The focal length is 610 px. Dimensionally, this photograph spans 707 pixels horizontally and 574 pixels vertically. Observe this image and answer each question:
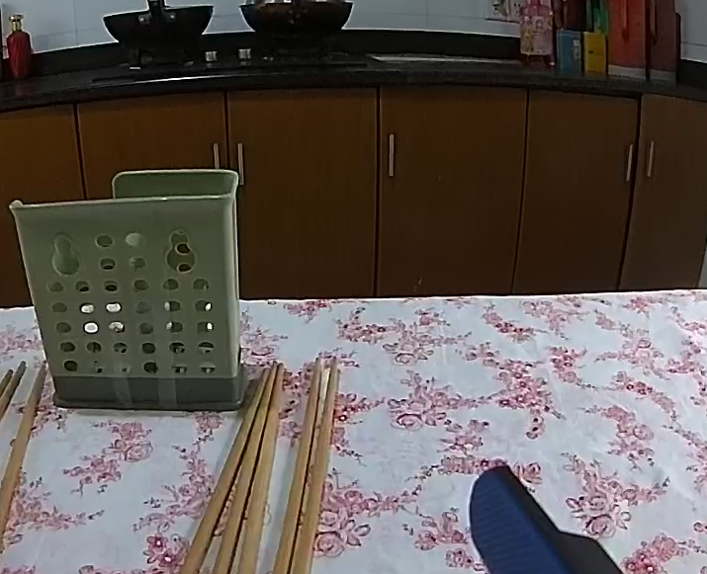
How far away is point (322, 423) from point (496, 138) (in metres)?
1.365

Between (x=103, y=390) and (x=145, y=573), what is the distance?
0.153m

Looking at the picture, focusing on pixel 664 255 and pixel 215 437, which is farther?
pixel 664 255

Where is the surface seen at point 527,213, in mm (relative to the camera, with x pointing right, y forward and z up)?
(502, 1683, 207)

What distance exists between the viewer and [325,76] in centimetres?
144.8

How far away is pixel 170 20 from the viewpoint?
145.5 cm

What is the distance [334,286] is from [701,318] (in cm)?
119.5

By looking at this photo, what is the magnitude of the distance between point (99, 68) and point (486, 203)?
1267 millimetres

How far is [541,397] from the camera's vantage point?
416 millimetres

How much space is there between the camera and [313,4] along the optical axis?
5.077 feet

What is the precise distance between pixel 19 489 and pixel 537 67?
190.4 centimetres

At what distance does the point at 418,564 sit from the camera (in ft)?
0.897

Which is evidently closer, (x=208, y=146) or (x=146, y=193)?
(x=146, y=193)

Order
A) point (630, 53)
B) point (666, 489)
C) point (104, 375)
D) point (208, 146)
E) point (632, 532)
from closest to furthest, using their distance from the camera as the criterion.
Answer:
point (632, 532) → point (666, 489) → point (104, 375) → point (208, 146) → point (630, 53)

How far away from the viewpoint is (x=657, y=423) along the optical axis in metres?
0.388

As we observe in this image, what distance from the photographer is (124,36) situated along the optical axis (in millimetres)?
1509

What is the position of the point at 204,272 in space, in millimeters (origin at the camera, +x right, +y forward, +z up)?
(-86, 345, 9)

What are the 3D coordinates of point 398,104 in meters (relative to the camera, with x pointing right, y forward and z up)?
(0.128, 1.506, 0.462)

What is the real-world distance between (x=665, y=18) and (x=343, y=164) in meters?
1.284

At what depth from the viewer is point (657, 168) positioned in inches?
66.52

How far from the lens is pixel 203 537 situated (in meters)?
0.273

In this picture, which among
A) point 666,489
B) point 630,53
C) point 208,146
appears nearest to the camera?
point 666,489

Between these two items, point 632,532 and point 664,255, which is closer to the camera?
point 632,532
